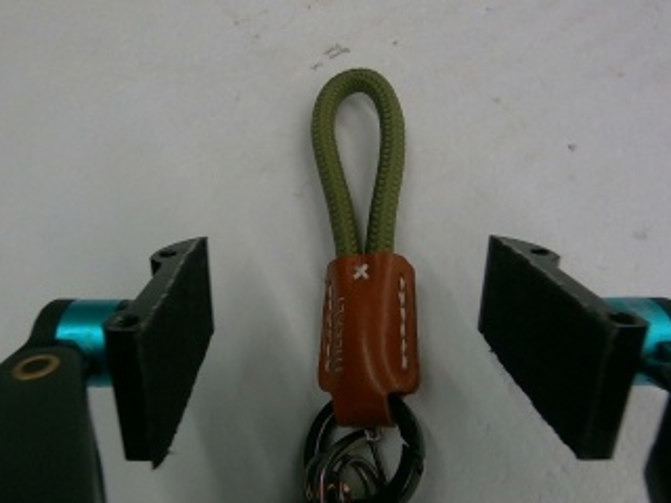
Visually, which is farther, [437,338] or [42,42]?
[42,42]

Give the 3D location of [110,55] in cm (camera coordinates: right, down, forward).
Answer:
(-8.4, -7.3, 16.3)

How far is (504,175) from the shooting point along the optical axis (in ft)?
0.450

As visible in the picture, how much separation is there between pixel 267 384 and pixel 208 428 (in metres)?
0.017

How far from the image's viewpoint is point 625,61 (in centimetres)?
15.5

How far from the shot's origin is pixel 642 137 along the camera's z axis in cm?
14.2

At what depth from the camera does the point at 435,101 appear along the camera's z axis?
0.150 metres

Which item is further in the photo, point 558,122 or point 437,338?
point 558,122

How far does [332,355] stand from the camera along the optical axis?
0.105 meters

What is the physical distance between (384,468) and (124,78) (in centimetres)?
15.1

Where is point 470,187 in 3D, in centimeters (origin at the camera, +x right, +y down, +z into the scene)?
(3.9, -1.9, 13.6)

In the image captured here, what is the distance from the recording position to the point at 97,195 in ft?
0.446

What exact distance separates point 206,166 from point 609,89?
0.130 metres

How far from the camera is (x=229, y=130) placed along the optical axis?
0.479ft

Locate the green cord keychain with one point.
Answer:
[363,304]

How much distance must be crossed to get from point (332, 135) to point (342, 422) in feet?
0.265

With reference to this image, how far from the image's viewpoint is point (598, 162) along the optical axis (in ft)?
0.455

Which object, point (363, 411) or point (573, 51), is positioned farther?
point (573, 51)
